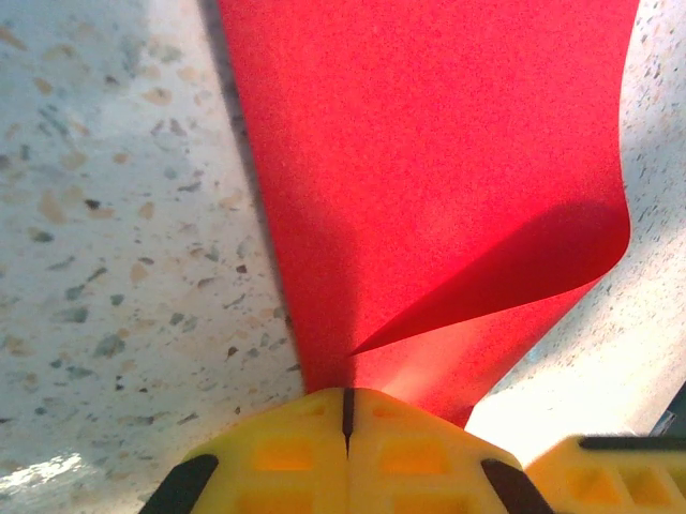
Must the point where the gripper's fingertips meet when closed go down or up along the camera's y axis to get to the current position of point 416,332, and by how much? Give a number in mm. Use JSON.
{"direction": "up", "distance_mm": 17}

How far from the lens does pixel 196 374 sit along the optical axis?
68 millimetres

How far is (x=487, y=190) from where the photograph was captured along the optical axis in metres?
0.086

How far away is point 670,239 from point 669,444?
11.7cm

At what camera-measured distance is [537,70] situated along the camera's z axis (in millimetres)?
77

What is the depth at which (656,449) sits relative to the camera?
0.347ft

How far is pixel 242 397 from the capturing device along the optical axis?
0.076m

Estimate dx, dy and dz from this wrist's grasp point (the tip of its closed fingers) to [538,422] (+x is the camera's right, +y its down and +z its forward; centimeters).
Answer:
(9.2, 4.5, 10.5)

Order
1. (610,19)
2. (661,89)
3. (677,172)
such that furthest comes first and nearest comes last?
(677,172) → (661,89) → (610,19)

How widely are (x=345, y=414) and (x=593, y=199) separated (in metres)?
0.088

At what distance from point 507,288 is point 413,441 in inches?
2.24

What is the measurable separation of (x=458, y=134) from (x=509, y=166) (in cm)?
1.9

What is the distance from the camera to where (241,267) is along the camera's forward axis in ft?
0.209

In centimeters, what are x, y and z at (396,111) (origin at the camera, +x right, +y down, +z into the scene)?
(0.8, -2.2, 6.4)

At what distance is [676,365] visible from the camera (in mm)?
379

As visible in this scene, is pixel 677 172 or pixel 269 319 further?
pixel 677 172

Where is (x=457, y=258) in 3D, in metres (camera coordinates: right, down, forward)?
(0.025, 0.000, 0.093)

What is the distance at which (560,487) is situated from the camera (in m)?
0.100

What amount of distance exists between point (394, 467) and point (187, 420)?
0.036 metres

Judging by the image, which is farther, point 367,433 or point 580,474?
point 580,474

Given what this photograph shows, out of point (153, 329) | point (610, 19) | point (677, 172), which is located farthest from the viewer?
point (677, 172)

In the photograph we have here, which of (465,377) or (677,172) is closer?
(465,377)

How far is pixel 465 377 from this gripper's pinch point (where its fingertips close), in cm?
4.2

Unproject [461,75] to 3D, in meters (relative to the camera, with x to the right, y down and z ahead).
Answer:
(0.019, -0.030, 0.068)

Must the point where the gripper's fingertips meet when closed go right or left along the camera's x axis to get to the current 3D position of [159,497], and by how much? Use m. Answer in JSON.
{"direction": "left", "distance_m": 0.025}

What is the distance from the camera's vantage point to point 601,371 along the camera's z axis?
22.4 centimetres

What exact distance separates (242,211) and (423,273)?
0.144 feet
